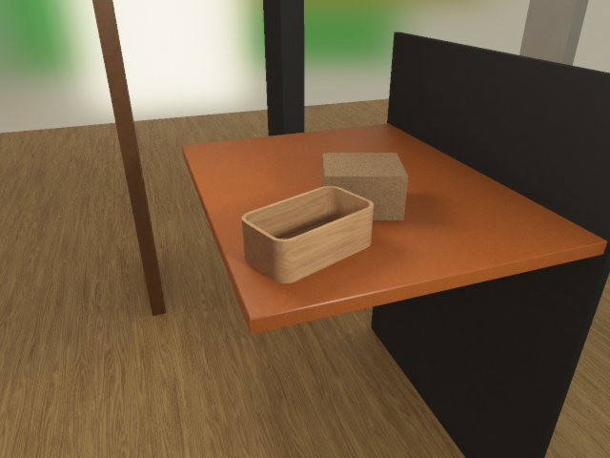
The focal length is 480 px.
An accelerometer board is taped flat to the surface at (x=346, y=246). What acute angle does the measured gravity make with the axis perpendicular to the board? 90°
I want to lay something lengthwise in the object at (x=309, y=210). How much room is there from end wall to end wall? 20.9 cm
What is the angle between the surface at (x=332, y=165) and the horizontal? 0°
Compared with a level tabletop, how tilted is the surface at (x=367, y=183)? 90°
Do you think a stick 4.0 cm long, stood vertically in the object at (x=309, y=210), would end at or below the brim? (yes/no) yes
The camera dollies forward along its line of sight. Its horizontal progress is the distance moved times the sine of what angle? 62°
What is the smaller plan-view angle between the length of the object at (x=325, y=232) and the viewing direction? 50°
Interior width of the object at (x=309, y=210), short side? 11.5 cm
